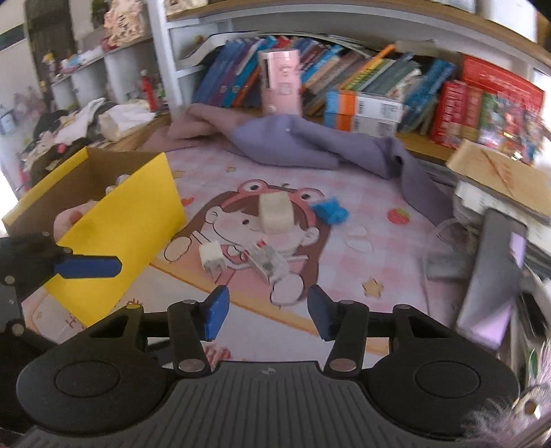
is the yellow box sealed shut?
No, it's open.
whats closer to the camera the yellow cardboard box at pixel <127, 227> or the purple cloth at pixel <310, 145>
the yellow cardboard box
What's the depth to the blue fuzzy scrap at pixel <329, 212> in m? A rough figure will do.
approx. 0.34 meters
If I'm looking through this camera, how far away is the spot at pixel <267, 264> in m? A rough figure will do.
approx. 0.29 meters
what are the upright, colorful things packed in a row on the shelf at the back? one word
Books
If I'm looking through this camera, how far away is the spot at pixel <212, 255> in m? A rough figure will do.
approx. 0.29 meters
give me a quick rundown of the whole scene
A black gripper reaches in over a table with a patterned cover, where a few small blocks and a blue scrap are sitting. There's an open yellow box on the left and a bunched greyish-purple cloth along the back. Behind that are shelves packed with books.
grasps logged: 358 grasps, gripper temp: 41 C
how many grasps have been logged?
358 grasps have been logged.
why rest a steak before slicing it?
So it keeps more of its juices.
